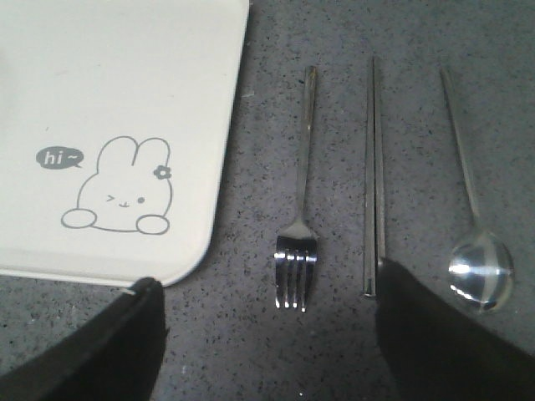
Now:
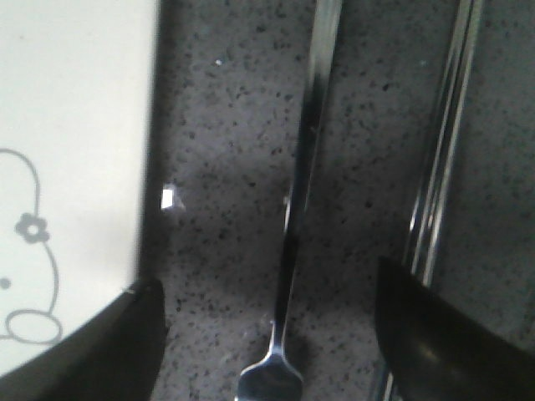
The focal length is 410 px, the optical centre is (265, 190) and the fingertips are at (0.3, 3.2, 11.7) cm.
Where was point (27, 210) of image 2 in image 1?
[161, 163]
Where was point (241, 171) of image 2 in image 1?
[273, 147]
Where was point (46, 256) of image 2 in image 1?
[167, 185]
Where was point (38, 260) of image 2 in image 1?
[163, 187]
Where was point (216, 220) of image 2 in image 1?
[261, 169]
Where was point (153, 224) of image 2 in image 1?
[227, 170]
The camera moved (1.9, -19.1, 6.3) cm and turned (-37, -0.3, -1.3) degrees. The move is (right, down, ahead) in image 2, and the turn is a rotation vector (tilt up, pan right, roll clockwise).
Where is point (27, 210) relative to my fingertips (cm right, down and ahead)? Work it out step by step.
Same point in image 1: (161, 163)
Lens distortion: small
With the camera's turn undone = (161, 163) rotated by (37, 0.3, 1.3) degrees = (135, -167)
Disparity in y = -167 - 210 = -377 px
Pixels from centre = -167 - 190 = -357 px
Depth = (focal length × move down - pixels from centre × move ahead) / disparity = (410 × (-19.1) - (-357) × 6.3) / (-377) = (-7831 - (-2249.1)) / (-377) = -5581.9 / (-377) = 14.8 cm
Right of the camera = (x - centre x) × depth / focal length = (27 - 265) × 14.8 / 410 = -8.6 cm
Down from the camera = (y - centre y) × depth / focal length = (210 - 190) × 14.8 / 410 = 0.7 cm
From the fingertips = (right, down, depth) - fingertips = (-8.6, 0.7, 14.8) - (0.3, 3.2, 11.7) = (-8.9, -2.5, 3.1) cm
Between the fingers? no
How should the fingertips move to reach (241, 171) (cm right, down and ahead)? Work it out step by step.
Same point in image 1: (273, 147)
Lens distortion: small
With the camera's turn undone = (273, 147) rotated by (37, 0.3, 1.3) degrees = (284, -192)
Disparity in y = -192 - 171 = -363 px
Pixels from centre = -192 - 190 = -382 px
Depth = (focal length × move down - pixels from centre × move ahead) / disparity = (410 × (-19.1) - (-382) × 6.3) / (-363) = (-7831 - (-2406.6)) / (-363) = -5424.4 / (-363) = 14.9 cm
Right of the camera = (x - centre x) × depth / focal length = (241 - 265) × 14.9 / 410 = -0.9 cm
Down from the camera = (y - centre y) × depth / focal length = (171 - 190) × 14.9 / 410 = -0.7 cm
From the fingertips = (right, down, depth) - fingertips = (-0.9, -0.7, 14.9) - (0.3, 3.2, 11.7) = (-1.2, -3.9, 3.2) cm
Between the fingers? no
